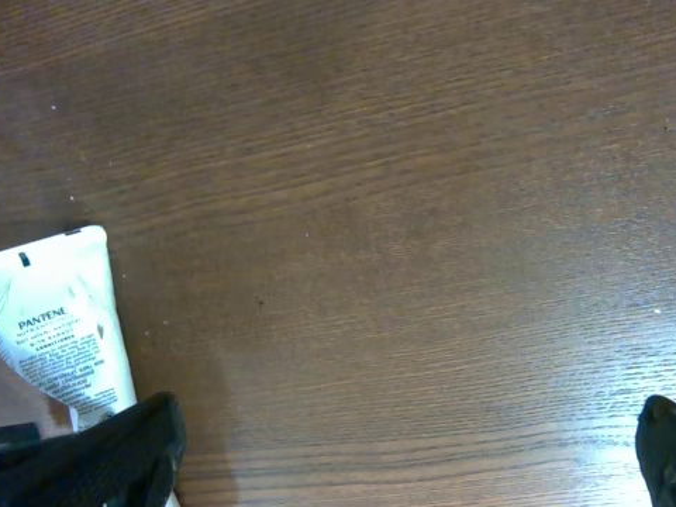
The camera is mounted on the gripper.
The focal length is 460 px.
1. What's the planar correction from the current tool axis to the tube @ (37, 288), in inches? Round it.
Go 8 in to the left and 2 in down.
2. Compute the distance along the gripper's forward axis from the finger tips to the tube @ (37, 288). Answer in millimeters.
135 mm from the fingertips.
